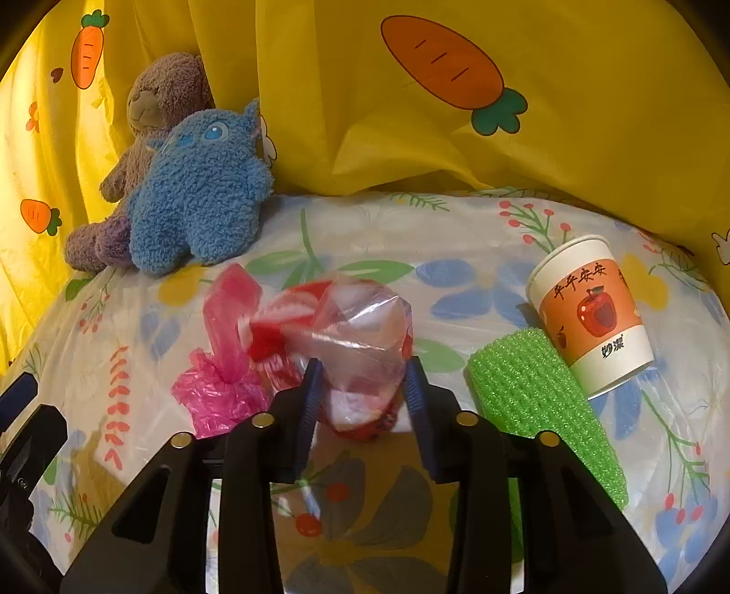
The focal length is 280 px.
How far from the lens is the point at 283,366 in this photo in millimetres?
119

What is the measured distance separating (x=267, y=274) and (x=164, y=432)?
0.154 metres

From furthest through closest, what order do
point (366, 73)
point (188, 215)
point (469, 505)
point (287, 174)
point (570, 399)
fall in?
point (287, 174), point (188, 215), point (366, 73), point (570, 399), point (469, 505)

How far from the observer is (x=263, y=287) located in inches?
8.79

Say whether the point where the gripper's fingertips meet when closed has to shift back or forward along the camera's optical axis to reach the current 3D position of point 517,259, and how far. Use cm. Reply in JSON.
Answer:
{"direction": "forward", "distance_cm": 7.3}

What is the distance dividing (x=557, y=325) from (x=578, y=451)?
7.0cm

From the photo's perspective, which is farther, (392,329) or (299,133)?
(299,133)

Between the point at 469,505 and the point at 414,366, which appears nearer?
the point at 469,505

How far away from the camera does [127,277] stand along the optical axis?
272 mm

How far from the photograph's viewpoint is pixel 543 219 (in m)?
0.216

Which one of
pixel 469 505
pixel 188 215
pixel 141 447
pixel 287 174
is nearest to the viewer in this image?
pixel 469 505

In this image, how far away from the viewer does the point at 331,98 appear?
0.620 feet

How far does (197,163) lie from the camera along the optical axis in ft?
0.743

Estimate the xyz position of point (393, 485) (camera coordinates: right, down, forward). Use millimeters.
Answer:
(16, 93, 118)

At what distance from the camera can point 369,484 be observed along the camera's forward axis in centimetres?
12.0

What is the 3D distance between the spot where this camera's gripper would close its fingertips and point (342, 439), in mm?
42

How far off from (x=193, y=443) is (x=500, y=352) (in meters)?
0.133

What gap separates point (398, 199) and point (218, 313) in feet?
0.686

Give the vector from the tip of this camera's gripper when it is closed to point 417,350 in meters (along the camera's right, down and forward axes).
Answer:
(0.033, -0.005, 0.040)

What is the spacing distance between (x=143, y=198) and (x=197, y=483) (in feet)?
1.031

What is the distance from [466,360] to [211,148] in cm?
30.3

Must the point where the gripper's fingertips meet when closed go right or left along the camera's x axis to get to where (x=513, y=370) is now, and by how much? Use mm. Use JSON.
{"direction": "right", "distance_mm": 71}

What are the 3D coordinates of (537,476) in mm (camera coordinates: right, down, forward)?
(47, 48, 54)

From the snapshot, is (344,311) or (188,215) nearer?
(344,311)

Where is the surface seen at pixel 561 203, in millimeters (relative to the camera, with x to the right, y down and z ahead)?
(209, -101, 230)

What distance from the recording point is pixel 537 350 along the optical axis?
12.1 centimetres

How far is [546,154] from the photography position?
8.22 inches
